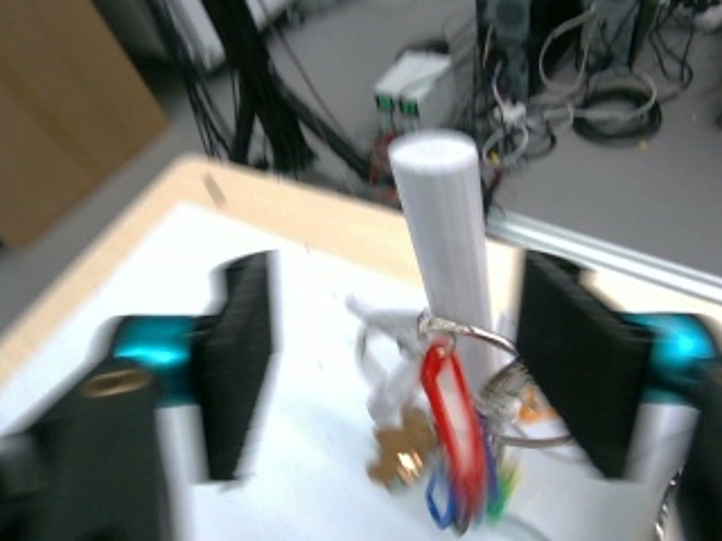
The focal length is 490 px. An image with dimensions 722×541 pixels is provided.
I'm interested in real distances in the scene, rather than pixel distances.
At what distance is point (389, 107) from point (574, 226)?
24.90 inches

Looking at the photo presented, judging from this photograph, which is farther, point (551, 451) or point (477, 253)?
point (551, 451)

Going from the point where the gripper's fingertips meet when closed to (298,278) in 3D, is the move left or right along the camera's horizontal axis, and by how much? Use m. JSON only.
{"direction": "left", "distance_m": 0.061}

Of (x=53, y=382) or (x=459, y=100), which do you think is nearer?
(x=53, y=382)

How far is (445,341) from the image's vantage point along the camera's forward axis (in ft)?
0.479

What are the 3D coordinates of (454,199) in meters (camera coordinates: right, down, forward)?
(0.022, -0.017, 0.117)

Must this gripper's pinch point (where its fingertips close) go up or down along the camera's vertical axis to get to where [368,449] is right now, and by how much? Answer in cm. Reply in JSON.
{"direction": "down", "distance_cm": 11.7}

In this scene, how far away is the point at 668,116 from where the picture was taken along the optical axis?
1294 mm

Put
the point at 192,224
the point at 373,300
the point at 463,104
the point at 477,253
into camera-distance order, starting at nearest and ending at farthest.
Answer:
the point at 477,253 < the point at 373,300 < the point at 192,224 < the point at 463,104

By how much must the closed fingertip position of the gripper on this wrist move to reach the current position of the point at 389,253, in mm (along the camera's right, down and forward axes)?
(21, -22, 341)

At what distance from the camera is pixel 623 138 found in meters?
1.283

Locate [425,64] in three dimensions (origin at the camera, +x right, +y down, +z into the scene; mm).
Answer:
(190, -611, 1453)

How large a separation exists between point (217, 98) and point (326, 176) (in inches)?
30.59

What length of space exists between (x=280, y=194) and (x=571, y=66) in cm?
131.9

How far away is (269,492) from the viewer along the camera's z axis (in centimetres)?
33.5

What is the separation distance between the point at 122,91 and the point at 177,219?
59.37 inches

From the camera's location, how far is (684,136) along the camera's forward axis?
1243 mm

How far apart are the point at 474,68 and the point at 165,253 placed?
126.3 cm

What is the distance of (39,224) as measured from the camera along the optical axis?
170.3 cm

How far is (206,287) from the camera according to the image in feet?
1.528

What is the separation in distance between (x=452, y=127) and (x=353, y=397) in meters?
1.240

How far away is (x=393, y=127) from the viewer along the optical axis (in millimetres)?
1499

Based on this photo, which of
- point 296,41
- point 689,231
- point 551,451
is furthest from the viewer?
point 296,41

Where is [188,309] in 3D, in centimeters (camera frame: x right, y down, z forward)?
(-16.2, 3.7, 45.4)

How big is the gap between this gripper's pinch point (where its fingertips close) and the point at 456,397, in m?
0.046

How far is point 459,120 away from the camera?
1.460 m

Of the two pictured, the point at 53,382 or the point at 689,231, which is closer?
the point at 53,382
